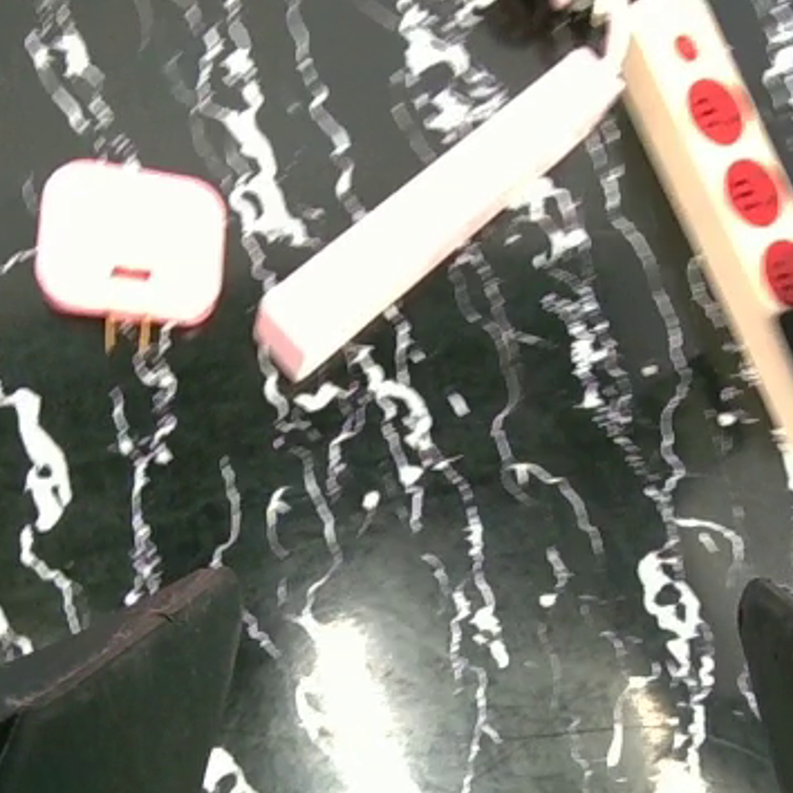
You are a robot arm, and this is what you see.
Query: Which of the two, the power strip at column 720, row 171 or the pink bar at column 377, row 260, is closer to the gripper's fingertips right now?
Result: The pink bar.
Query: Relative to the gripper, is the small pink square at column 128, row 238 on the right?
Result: No.
